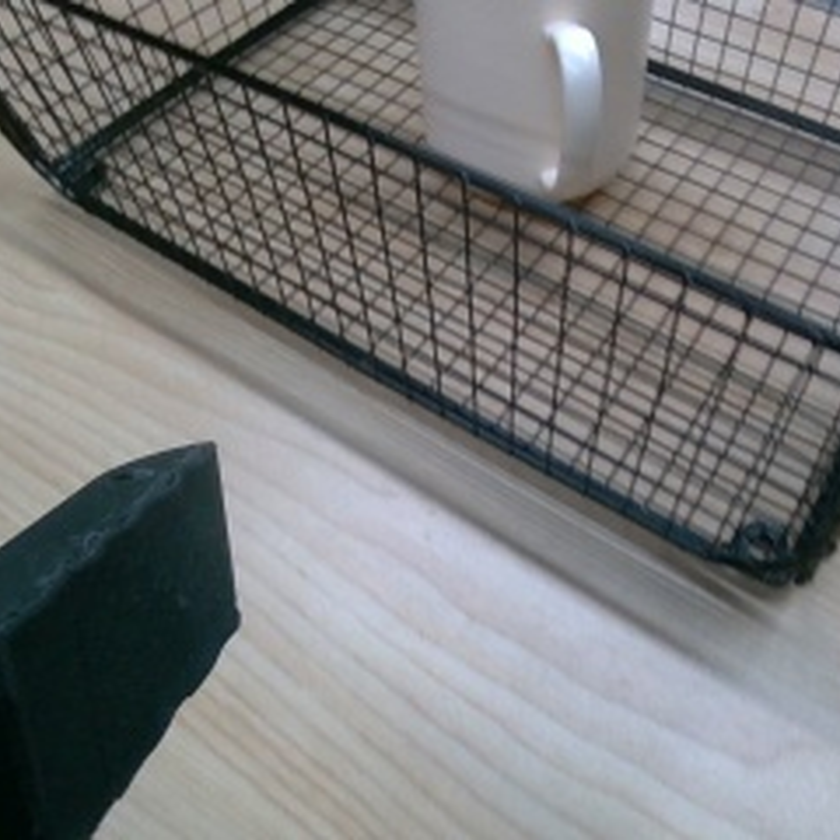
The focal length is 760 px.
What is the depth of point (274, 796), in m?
0.189
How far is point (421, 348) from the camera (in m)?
0.263
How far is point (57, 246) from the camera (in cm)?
29.0
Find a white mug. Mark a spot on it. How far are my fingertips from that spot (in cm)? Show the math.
Where the fingertips would meet: pixel (594, 463), depth ~ 11.2 cm
White mug: pixel (530, 89), depth ~ 24.1 cm
Ahead = object depth - fingertip depth = 24.1 - 11.2 = 12.9 cm
Right of the fingertips ~ -1.0 cm
Down from the fingertips ~ -11.1 cm
Distance = sqrt(ahead**2 + right**2 + down**2) = sqrt(12.9**2 + (-1.0)**2 + (-11.1)**2) = 17.0 cm
